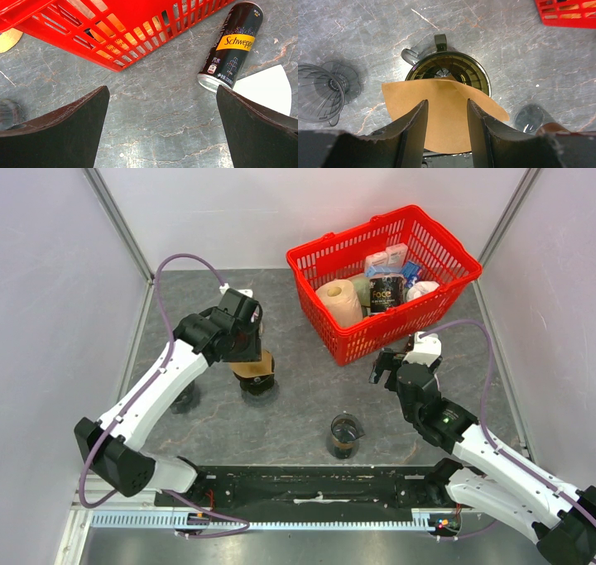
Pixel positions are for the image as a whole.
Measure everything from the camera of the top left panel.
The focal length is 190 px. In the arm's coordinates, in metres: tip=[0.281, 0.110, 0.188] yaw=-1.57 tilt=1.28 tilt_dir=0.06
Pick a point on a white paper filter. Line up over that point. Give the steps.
White paper filter: at (267, 88)
Where the gripper would land: (184, 119)
Gap right in the picture ~ 0.136 m
Gap up in the picture ~ 0.043 m
Picture right, in the arm's axes = (cos(yaw), sin(yaw)) = (cos(-1.57), sin(-1.57)) = (0.001, -1.000)
Picture up, in the arm's axes = (-sin(yaw), cos(yaw)) = (1.000, 0.001)
Move = gap right * picture right + gap up * picture up = 0.136 * (0.001, -1.000) + 0.043 * (1.000, 0.001) = (0.043, -0.136) m
Target = tip + move = (0.281, 0.110) + (0.043, -0.136) = (0.324, -0.026) m
Length of the move = sqrt(0.043**2 + (-0.136)**2) = 0.143 m
Already lined up (within 0.02 m)? 0.143 >= 0.02, so no
